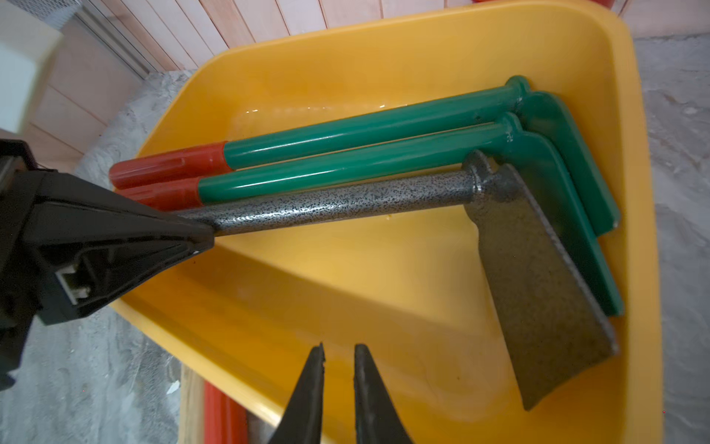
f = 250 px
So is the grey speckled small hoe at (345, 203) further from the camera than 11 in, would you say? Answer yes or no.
no
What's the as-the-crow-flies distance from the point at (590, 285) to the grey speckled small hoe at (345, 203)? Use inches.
4.5 in
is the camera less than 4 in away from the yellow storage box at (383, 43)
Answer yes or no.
no
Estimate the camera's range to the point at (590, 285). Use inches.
3.6 in
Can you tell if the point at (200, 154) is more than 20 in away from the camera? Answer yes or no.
no
